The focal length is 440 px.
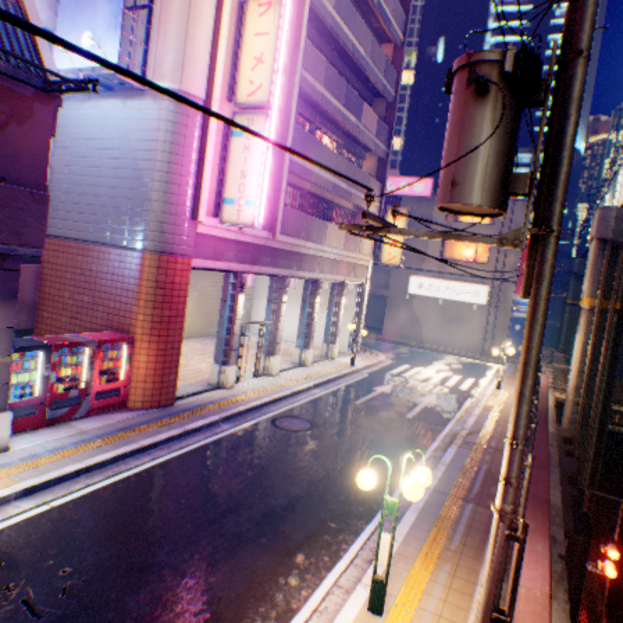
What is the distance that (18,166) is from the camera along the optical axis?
8.70 m

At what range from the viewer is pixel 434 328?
34128mm

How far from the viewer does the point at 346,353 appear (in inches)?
1018

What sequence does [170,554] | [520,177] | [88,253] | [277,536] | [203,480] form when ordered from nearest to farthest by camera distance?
[520,177], [170,554], [277,536], [203,480], [88,253]

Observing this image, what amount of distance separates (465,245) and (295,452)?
26.2 m

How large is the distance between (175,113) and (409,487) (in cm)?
1160

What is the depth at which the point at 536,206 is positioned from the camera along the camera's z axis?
4.61 m

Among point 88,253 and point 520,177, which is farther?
point 88,253

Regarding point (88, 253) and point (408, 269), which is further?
point (408, 269)

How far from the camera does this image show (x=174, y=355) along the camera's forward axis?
13.8m

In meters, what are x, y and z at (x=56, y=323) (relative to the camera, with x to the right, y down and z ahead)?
(-7.87, 0.35, 15.00)

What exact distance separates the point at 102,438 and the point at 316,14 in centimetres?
1749

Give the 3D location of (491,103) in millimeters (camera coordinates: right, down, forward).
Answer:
(1878, -2154, 4369)

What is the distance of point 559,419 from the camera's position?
22510mm

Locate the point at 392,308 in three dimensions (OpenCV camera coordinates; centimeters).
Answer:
(681, -30, 3580)

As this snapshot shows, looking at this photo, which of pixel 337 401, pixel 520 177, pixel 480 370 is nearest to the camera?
pixel 520 177

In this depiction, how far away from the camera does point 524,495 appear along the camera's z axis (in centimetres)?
667

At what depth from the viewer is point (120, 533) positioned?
8107mm

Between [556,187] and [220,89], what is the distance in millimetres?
11418

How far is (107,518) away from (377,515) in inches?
200

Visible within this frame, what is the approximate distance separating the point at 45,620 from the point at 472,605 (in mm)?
5830

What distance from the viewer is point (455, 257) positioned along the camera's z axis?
3376 cm

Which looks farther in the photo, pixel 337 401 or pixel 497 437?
pixel 337 401
